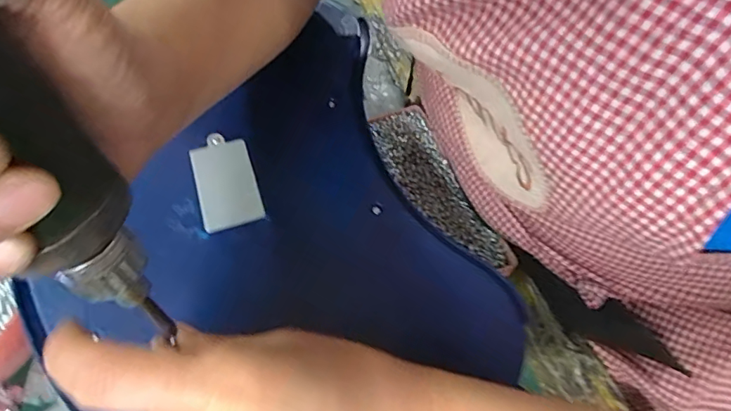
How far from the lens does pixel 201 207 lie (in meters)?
0.28

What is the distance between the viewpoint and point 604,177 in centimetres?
19.1

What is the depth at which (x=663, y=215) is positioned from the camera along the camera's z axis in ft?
0.59

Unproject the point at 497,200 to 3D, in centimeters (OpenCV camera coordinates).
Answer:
(8.7, -0.3, 32.6)

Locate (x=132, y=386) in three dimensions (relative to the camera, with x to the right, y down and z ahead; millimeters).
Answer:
(-64, 50, 136)

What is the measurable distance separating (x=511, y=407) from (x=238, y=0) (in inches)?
8.49

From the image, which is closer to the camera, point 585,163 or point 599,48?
point 599,48

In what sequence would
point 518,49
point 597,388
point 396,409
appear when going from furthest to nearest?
point 597,388 → point 518,49 → point 396,409

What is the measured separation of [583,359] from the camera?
315 millimetres

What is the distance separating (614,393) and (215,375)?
26.4cm

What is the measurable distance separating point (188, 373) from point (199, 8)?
0.514 feet

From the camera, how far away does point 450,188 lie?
0.37m

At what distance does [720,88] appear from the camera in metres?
0.14

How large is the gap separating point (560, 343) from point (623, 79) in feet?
0.68

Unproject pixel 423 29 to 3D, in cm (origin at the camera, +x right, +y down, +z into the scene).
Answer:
(2.8, -8.5, 23.9)

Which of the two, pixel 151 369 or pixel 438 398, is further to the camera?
pixel 438 398

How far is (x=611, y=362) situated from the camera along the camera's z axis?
31.2 cm

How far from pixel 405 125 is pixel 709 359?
0.26m

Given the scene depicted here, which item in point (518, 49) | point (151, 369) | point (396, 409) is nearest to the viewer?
point (151, 369)

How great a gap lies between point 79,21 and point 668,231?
205mm

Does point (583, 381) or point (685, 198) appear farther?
point (583, 381)

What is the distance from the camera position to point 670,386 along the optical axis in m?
0.31

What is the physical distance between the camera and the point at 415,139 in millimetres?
397
